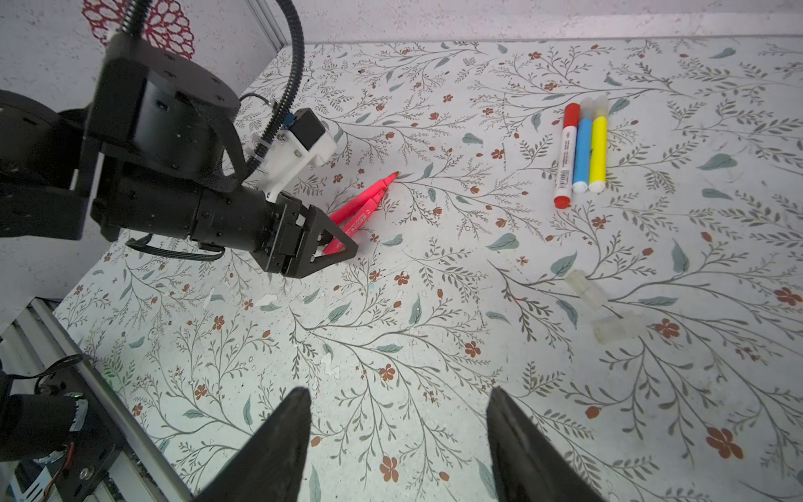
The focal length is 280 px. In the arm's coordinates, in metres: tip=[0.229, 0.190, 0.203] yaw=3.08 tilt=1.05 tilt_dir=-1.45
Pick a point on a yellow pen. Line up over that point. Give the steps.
Yellow pen: at (600, 103)
Where the gripper would land: (460, 419)
Gap right in the picture ≈ 0.212 m
Gap up in the picture ≈ 0.315 m
Picture right, in the arm's axes = (cos(yaw), sin(yaw)) = (cos(3.08), sin(3.08)) = (-0.998, 0.062)
Picture up, in the arm's axes = (-sin(yaw), cos(yaw)) = (-0.062, -0.998)
Move = gap right · picture right + gap up · picture up = 0.212 · (-0.998, 0.062) + 0.315 · (-0.062, -0.998) = (-0.231, -0.301) m
Goal = tip + move = (0.229, 0.190) + (-0.231, -0.301) = (-0.002, -0.111) m
Length of the move = √((-0.231)² + (-0.301)²) = 0.379 m
Lined up already (within 0.02 m)? 0.379 ≥ 0.02, so no
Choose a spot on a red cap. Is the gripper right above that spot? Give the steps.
Red cap: at (573, 108)
Where the gripper would land: (460, 419)
Gap right in the picture ≈ 0.181 m
Gap up in the picture ≈ 0.316 m
Picture right, in the arm's axes = (cos(yaw), sin(yaw)) = (cos(3.08), sin(3.08)) = (-0.998, 0.062)
Picture up, in the arm's axes = (-sin(yaw), cos(yaw)) = (-0.062, -0.998)
Move = gap right · picture right + gap up · picture up = 0.181 · (-0.998, 0.062) + 0.316 · (-0.062, -0.998) = (-0.200, -0.304) m
Goal = tip + move = (0.229, 0.190) + (-0.200, -0.304) = (0.029, -0.114) m
Length of the move = √((-0.200)² + (-0.304)²) = 0.364 m
Lined up (within 0.02 m)? 0.364 ≥ 0.02, so no
